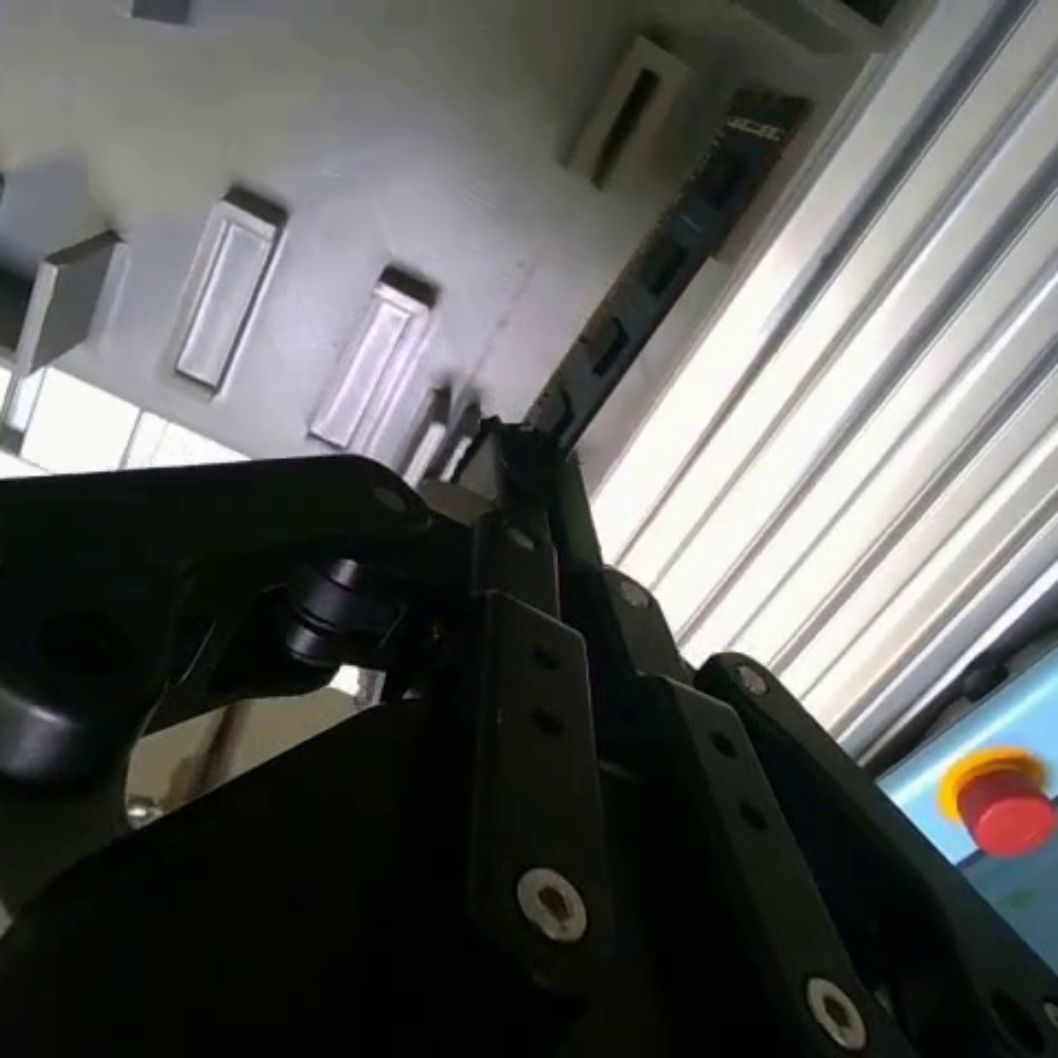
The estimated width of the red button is 1.1 inches.
